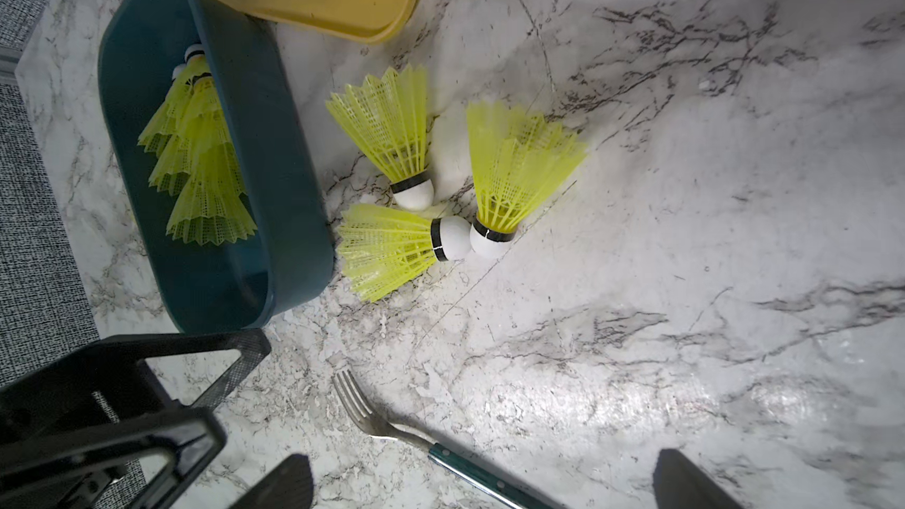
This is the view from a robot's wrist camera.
To move the shuttlecocks off the picture by the shortest route, should it be slid right or left?
A) left
B) right
A
Gust hitting the shuttlecocks on its centre-facing side: would it move left or right in the photo?
A) left
B) right
A
